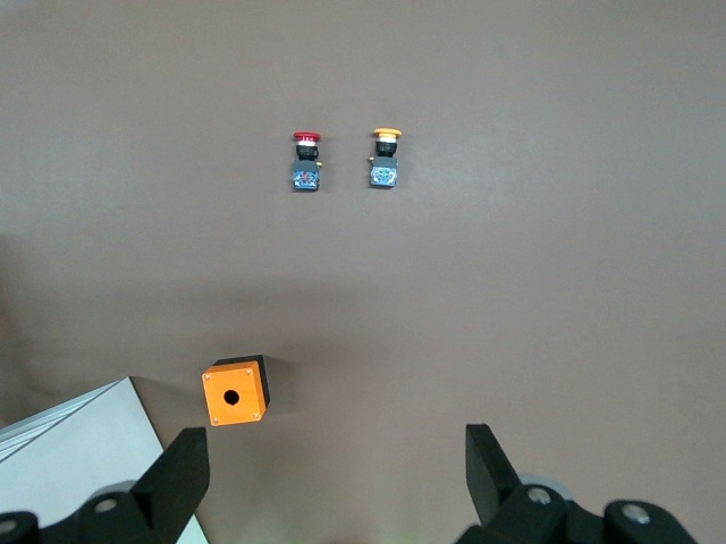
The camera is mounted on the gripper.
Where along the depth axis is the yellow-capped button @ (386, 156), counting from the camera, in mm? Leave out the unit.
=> 604
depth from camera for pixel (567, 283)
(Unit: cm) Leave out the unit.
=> 64.6
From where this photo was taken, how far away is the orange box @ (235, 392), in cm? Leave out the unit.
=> 62.1
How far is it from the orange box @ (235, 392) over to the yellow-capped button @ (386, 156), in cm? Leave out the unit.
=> 39.3
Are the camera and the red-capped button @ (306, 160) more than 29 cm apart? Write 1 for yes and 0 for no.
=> 1
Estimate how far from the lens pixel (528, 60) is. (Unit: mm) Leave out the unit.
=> 606
